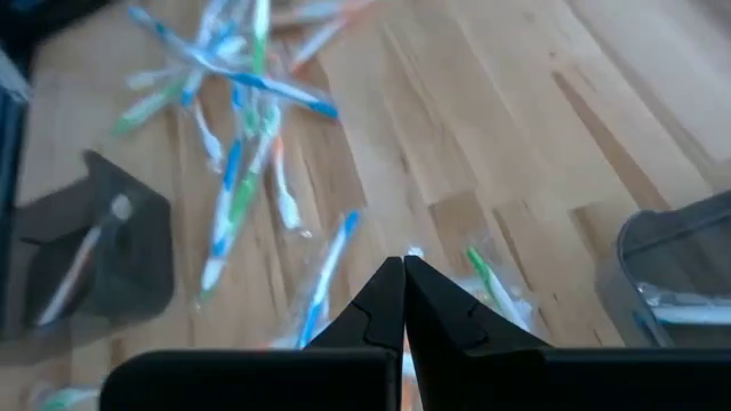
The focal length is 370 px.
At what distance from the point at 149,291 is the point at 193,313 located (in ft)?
0.132

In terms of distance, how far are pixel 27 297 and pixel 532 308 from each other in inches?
18.72

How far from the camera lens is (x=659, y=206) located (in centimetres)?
24.8

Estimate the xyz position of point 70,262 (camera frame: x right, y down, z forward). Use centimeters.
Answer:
(-30.7, 5.8, 37.1)

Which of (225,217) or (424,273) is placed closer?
(424,273)

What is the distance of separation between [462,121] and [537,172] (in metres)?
0.075

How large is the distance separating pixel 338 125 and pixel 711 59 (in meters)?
0.293

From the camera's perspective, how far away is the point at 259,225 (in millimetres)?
330

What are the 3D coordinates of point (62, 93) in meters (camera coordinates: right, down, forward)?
(-0.416, -0.150, 0.489)

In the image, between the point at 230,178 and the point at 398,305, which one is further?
the point at 230,178

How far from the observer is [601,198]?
0.260 metres

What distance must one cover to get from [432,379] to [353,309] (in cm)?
2.2

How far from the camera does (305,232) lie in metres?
0.315

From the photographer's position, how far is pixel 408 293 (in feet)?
0.277

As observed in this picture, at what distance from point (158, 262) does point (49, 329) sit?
0.458 ft

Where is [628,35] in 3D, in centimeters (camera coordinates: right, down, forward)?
(20.7, -13.7, 29.5)

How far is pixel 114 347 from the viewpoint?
328 mm

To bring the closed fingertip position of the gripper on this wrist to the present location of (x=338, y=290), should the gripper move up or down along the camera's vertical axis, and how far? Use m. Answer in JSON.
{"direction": "down", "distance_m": 0.049}

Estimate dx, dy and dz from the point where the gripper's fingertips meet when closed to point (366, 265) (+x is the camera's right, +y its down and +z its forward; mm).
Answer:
(-15, 29, 181)

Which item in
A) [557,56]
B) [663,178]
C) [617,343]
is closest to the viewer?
[617,343]

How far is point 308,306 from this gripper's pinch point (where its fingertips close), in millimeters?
177

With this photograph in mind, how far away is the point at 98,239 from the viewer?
0.274 m

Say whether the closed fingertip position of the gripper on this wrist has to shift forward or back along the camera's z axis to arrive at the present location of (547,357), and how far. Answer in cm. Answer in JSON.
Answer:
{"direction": "back", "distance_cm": 7.4}

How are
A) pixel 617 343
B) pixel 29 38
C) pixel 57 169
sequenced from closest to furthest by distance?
pixel 617 343 < pixel 57 169 < pixel 29 38

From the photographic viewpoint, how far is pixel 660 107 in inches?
10.59

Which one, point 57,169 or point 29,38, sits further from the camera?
point 29,38

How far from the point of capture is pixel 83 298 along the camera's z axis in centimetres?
34.3
